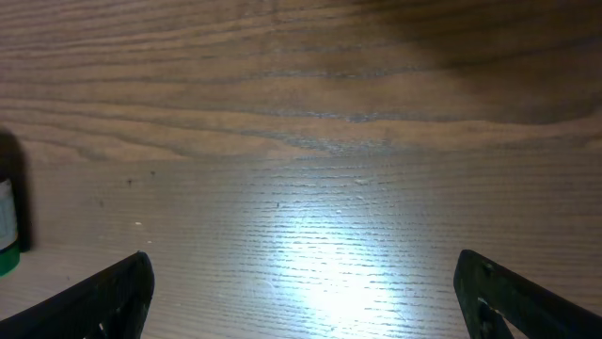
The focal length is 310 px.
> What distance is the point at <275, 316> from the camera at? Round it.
23 centimeters
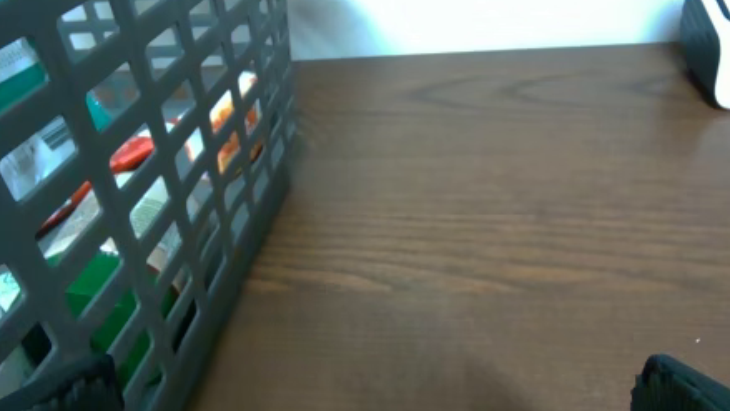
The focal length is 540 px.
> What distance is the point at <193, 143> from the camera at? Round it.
24 centimeters
